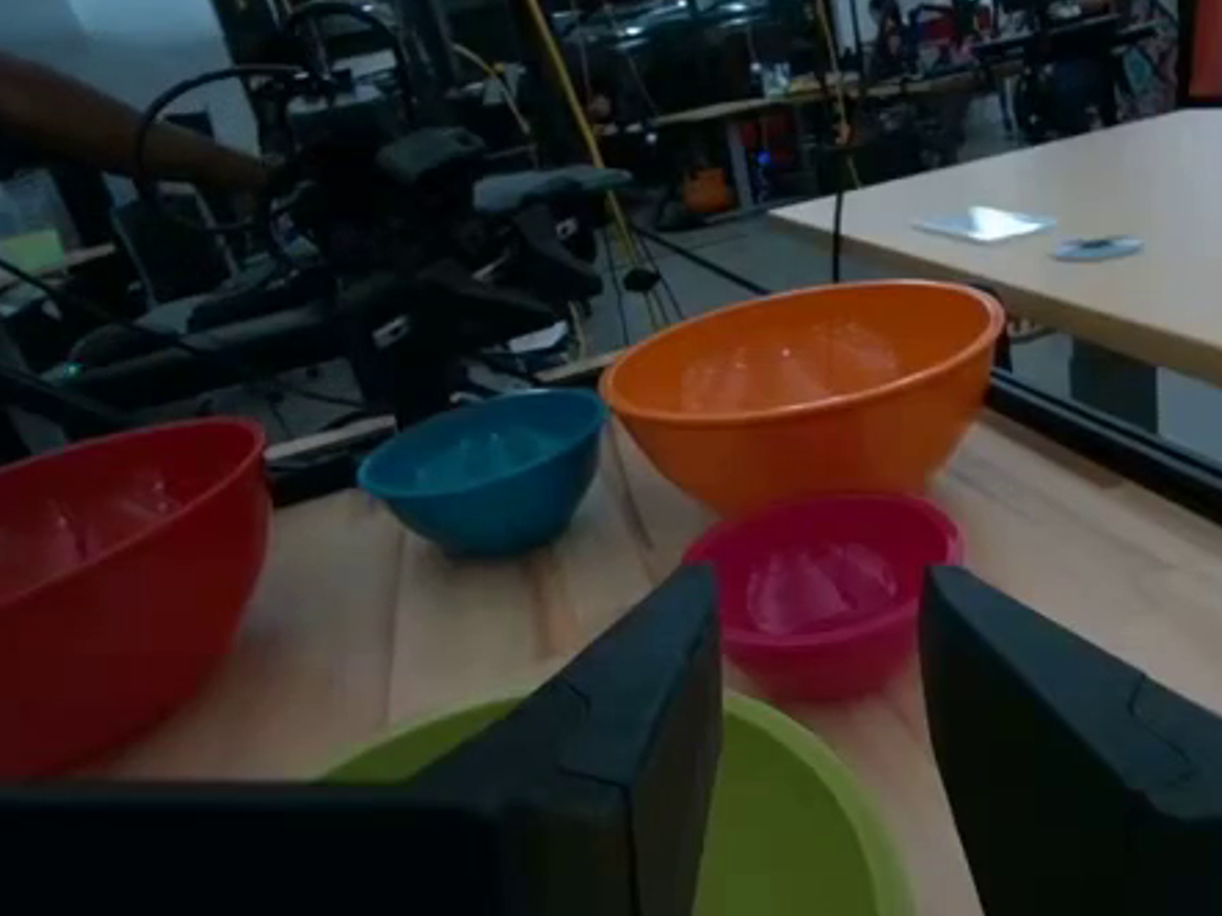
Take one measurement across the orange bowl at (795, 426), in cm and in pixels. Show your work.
Real size ≈ 17.8 cm
Edges: (622, 419), (986, 375)
Apparent size = sqrt((986 - 622)^2 + (419 - 375)^2) = 367 px
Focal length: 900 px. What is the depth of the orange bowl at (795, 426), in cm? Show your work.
Depth = focal length * real size / apparent size = 900 * 17.8 / 367 = 43.7 cm
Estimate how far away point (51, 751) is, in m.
0.36
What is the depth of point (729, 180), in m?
4.66
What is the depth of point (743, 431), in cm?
40.4
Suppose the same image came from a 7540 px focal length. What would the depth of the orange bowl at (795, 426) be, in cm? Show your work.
Depth = focal length * real size / apparent size = 7540 * 17.8 / 367 = 365.7 cm
